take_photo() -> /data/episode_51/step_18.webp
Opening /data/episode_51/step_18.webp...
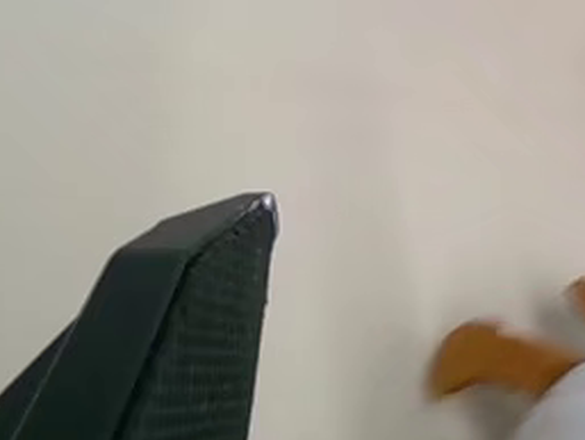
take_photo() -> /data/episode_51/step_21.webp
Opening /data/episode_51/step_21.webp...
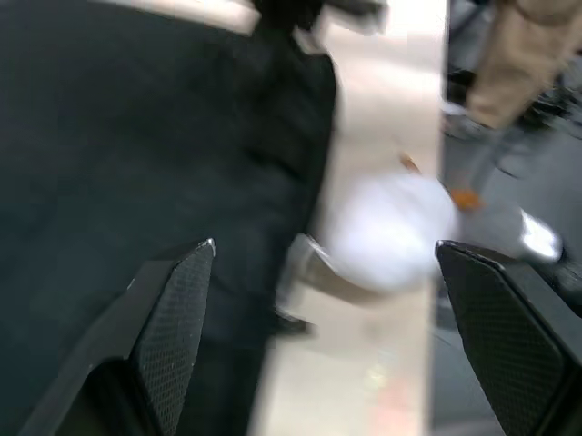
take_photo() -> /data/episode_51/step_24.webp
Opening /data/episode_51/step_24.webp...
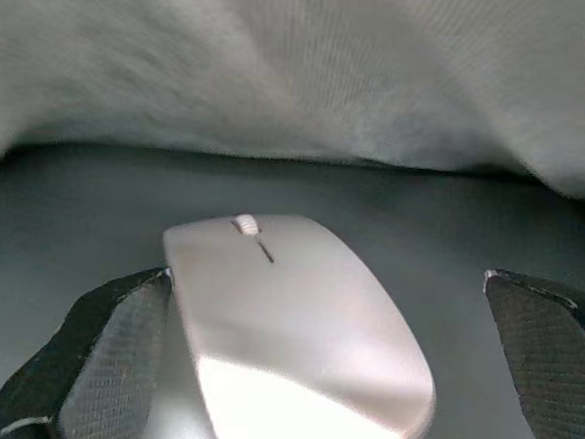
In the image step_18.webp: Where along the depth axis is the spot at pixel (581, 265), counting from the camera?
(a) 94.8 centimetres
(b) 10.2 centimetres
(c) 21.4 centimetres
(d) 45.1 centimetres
c
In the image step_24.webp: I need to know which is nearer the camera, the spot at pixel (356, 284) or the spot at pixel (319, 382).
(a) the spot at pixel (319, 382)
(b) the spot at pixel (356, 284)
a
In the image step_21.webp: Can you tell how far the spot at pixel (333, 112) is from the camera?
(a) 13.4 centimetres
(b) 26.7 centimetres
b
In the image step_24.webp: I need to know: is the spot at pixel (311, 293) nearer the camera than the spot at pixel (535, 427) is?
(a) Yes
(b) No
b
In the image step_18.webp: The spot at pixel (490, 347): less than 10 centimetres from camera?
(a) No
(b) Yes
a
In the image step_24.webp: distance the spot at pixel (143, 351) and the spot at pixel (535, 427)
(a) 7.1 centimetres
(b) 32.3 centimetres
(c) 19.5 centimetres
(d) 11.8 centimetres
a
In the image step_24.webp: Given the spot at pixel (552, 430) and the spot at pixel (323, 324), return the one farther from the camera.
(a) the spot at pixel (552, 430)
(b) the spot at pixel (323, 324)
b
